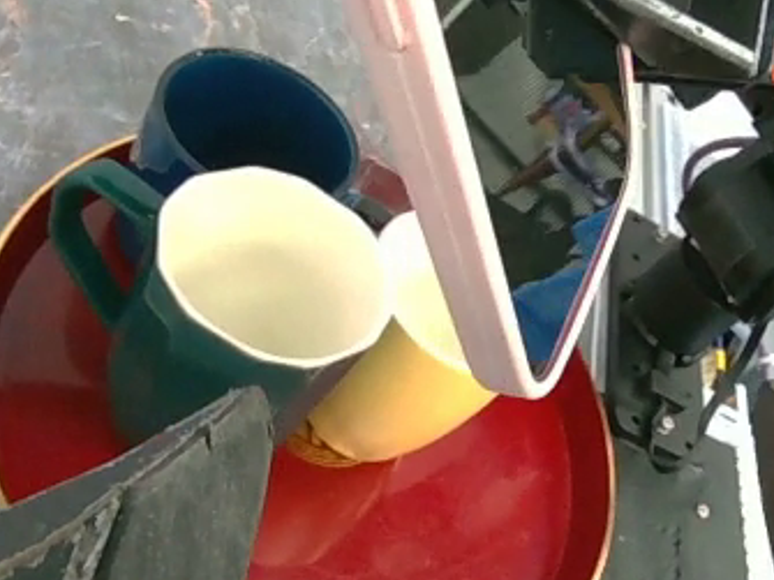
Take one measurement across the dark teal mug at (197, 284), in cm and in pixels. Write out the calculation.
Real span ≈ 11.0 cm
Edge pixels: (94, 306), (377, 247)
Span in the image = sqrt((377 - 94)^2 + (306 - 247)^2) = 289 px
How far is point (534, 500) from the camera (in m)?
0.46
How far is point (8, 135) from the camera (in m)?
0.41
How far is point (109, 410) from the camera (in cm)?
36.2
